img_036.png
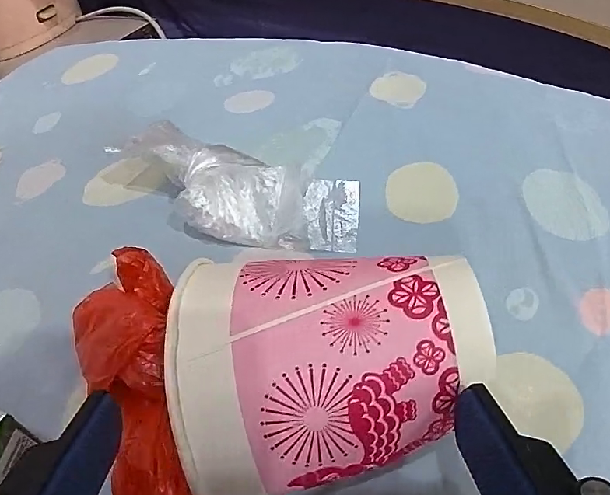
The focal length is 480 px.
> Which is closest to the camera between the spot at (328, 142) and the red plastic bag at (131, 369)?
The red plastic bag at (131, 369) is closer to the camera.
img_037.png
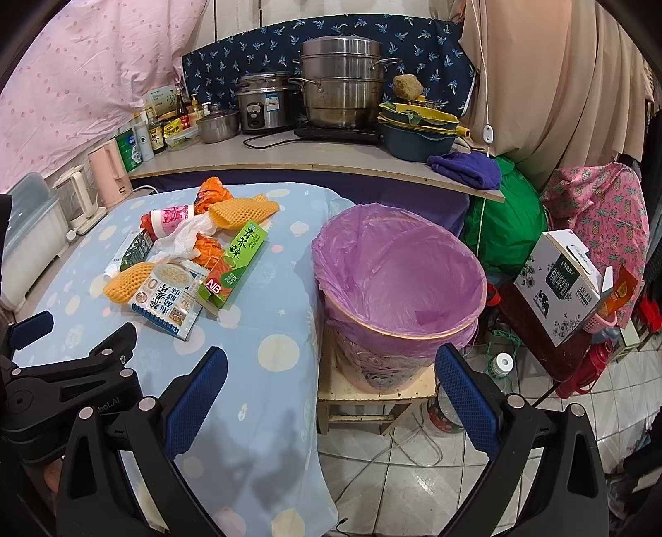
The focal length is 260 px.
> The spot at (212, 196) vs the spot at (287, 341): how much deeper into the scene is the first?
Depth difference is 13.0cm.
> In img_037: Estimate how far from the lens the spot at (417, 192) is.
Its depth is about 67.7cm.
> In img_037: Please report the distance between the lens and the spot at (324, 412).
It's about 60.8cm away.
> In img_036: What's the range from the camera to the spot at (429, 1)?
Close to 35.6cm.
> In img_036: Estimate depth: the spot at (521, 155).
About 22.8cm.
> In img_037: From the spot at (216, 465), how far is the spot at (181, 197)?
Estimated: 61.4cm.
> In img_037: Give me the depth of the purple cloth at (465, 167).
Close to 52.3cm.
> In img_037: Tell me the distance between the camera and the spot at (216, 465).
The spot at (216, 465) sits about 18.3cm away.
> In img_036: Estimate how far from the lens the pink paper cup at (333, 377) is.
11.3cm, roughly.
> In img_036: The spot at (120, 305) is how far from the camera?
That's 14.9cm.
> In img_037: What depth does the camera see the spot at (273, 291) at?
Roughly 35.1cm.
